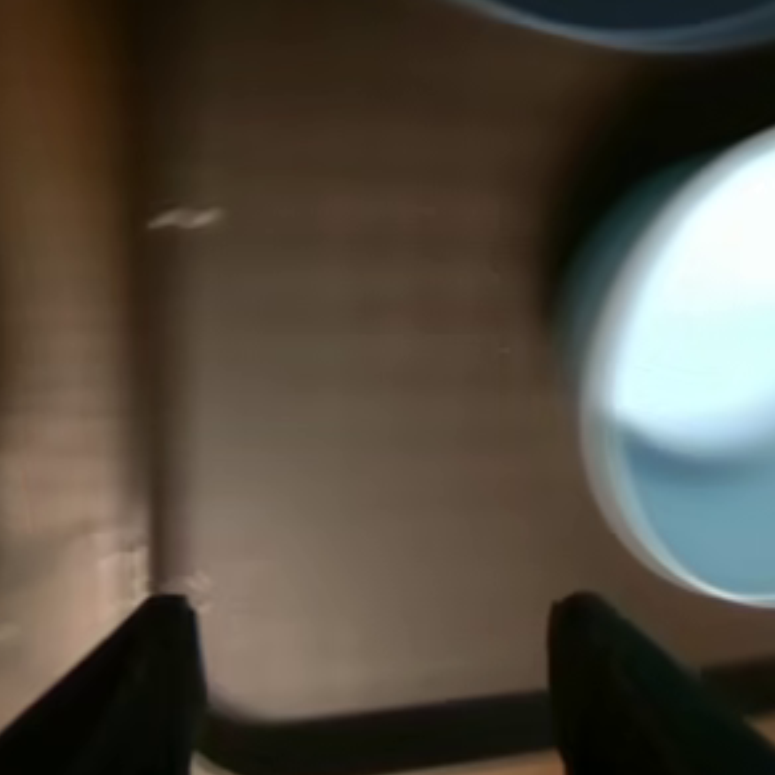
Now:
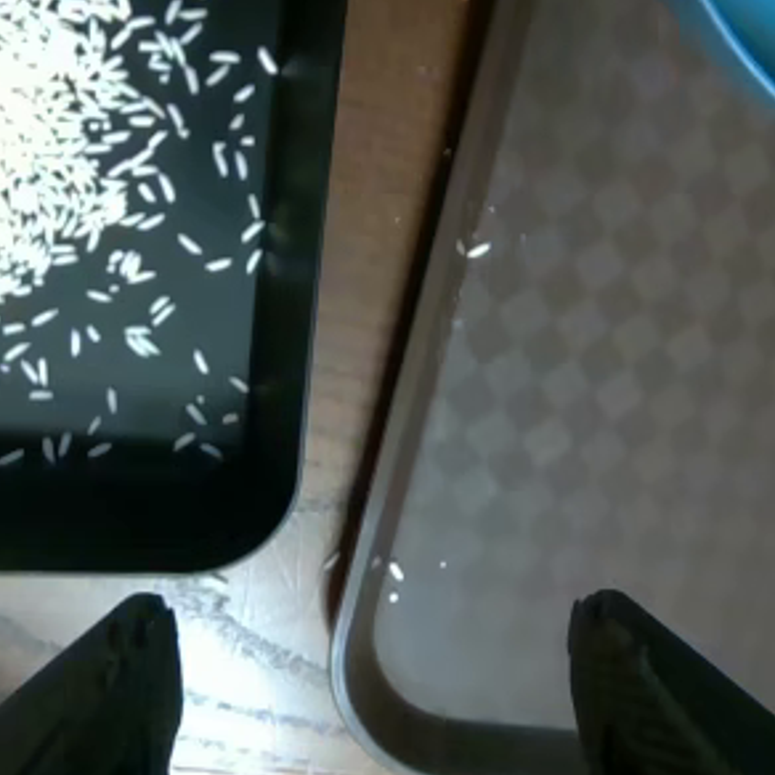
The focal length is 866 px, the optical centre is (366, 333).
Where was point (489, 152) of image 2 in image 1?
[184, 109]
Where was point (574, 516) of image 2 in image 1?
[385, 483]
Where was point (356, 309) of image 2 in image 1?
[78, 309]
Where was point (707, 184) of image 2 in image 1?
[447, 97]
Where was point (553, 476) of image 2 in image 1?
[350, 446]
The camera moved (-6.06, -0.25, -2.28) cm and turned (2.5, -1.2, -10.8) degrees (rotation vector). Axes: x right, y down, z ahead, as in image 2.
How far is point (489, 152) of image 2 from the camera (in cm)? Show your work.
Match in image 1: (184, 109)
Lens distortion: small
Without the rotation = (184, 109) rotated by (-2.5, 1.2, 10.8) degrees = (246, 122)
Disparity in x = 246 − 489 = -243 px
Pixels from centre = 246 − 366 = -120 px
Depth = (focal length × move right − pixels from centre × move ahead) / disparity = (866 × (-6.06) − (-120) × (-2.28)) / (-243) = (-5247.96 − 273.6) / (-243) = -5521.56 / (-243) = 22.7 cm
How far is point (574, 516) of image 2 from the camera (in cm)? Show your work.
Match in image 1: (385, 483)
Lens distortion: small
Without the rotation = (385, 483) rotated by (-2.5, 1.2, 10.8) degrees = (371, 525)
Disparity in x = 371 − 574 = -203 px
Pixels from centre = 371 − 366 = 5 px
Depth = (focal length × move right − pixels from centre × move ahead) / disparity = (866 × (-6.06) − 5 × (-2.28)) / (-203) = (-5247.96 − (-11.4)) / (-203) = -5236.56 / (-203) = 25.8 cm
